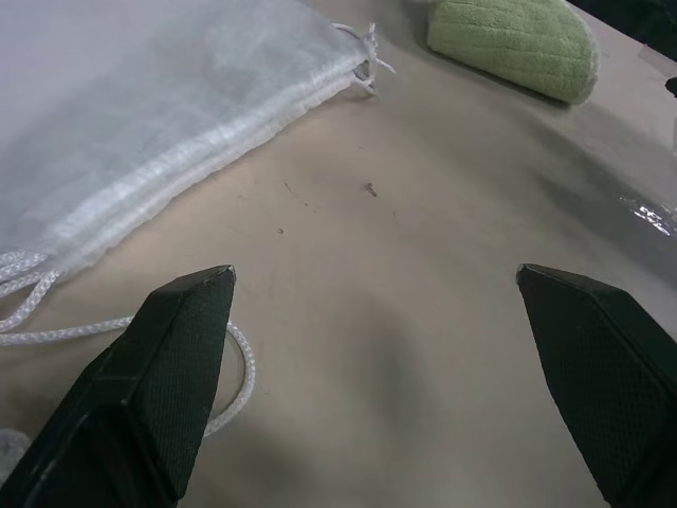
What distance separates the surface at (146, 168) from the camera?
14.4 cm
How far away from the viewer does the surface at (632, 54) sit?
46.8 cm
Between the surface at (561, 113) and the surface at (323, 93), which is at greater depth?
The surface at (561, 113)
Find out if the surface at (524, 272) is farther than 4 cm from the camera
Yes
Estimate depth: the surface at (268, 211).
15.5 cm
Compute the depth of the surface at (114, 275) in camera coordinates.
11.9 cm
